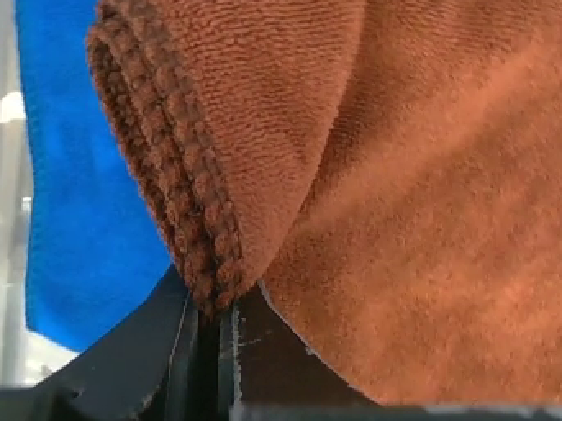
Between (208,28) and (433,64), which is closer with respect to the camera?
(208,28)

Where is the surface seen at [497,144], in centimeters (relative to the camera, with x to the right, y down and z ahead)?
(5.5, -1.7, 16.4)

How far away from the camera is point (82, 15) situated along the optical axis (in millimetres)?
175

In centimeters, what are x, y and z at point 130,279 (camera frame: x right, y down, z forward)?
(-4.7, 2.1, 20.0)

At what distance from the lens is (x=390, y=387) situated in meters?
0.185

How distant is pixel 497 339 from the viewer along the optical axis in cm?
18.7

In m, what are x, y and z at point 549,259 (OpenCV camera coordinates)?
(0.074, 0.013, 0.180)

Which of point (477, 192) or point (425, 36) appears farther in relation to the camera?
point (477, 192)

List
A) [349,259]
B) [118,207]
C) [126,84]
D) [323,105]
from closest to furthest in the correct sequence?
[126,84]
[323,105]
[349,259]
[118,207]

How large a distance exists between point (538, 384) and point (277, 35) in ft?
0.443

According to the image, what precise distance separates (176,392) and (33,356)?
245mm

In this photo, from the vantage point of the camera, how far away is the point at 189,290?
0.370 ft

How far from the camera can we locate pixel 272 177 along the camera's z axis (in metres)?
0.122

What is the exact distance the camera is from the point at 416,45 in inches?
5.60

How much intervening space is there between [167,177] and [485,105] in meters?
0.088

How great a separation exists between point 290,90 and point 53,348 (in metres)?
0.214

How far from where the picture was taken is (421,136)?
6.09 inches

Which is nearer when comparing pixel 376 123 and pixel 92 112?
pixel 376 123

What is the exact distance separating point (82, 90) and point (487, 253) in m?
0.123

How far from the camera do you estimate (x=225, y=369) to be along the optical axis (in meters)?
0.084

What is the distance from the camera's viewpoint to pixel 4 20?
23.6 centimetres

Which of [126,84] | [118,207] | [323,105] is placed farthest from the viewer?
[118,207]
